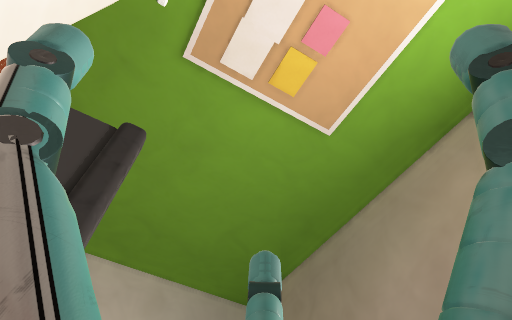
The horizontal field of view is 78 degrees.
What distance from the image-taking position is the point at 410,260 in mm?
2324

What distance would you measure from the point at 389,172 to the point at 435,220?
24.17 inches

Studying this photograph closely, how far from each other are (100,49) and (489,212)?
2.57 m

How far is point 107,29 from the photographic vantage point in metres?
2.14

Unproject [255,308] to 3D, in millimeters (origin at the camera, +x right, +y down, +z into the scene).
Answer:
(0, 71, 151)

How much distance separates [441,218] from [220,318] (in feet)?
9.47

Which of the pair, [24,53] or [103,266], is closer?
[24,53]

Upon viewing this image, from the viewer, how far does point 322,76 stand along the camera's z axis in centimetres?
225.3

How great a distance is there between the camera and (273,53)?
2.17 metres

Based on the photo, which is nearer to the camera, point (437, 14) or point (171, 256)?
point (437, 14)

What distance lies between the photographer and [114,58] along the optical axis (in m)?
2.26

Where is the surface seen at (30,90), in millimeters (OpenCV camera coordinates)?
(-58, -18, 81)

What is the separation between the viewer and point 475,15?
2.01 metres

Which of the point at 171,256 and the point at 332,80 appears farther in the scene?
the point at 171,256

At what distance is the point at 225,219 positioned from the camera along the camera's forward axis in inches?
127.17

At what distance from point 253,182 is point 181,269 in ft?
5.42

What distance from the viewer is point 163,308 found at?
3661 mm

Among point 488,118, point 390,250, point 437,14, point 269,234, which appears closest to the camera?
point 488,118

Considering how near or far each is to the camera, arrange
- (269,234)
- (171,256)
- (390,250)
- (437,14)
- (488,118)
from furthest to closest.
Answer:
(171,256) > (269,234) > (390,250) > (437,14) > (488,118)

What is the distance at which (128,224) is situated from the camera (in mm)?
3334

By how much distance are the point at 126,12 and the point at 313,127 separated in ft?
5.12

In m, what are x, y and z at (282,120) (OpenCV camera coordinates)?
(0.211, -0.314, 2.514)

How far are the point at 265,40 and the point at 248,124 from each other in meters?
0.69
